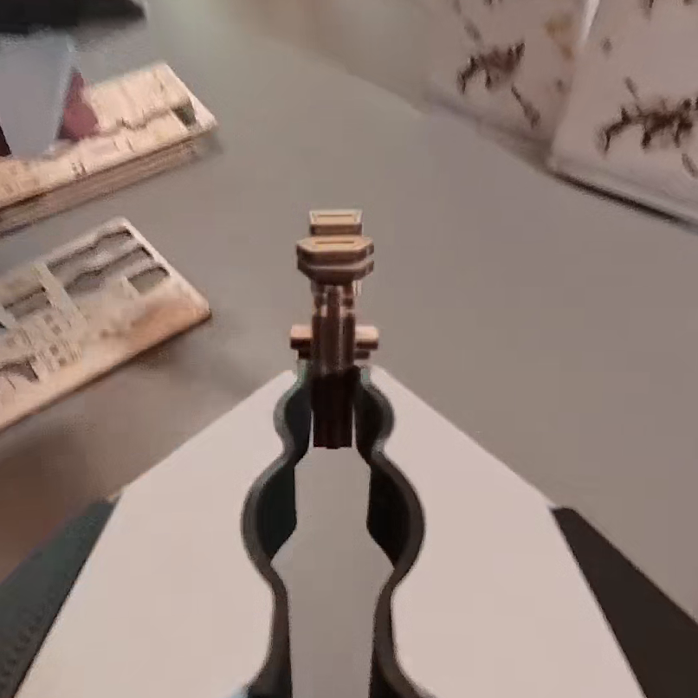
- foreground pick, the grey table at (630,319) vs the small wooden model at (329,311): The small wooden model
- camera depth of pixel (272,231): 0.339 m
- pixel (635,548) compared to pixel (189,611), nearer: Pixel (189,611)
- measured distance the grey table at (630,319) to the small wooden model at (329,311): 0.167 m
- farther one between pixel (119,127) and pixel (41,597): Pixel (119,127)
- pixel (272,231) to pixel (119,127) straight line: 0.133 m
